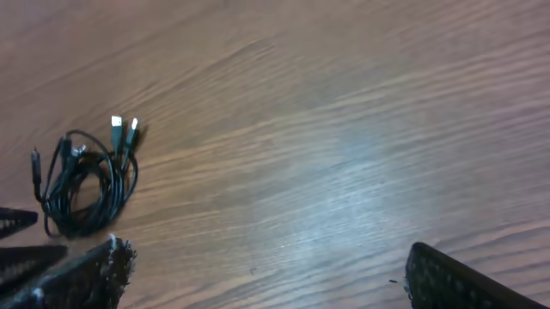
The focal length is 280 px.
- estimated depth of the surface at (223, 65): 378 millimeters
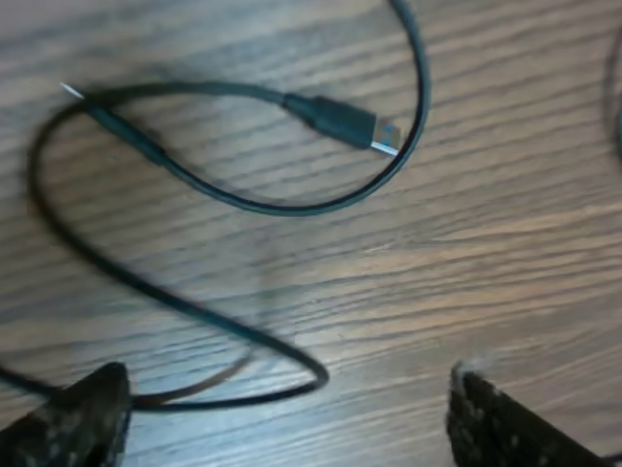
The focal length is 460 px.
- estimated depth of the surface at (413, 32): 185 millimeters
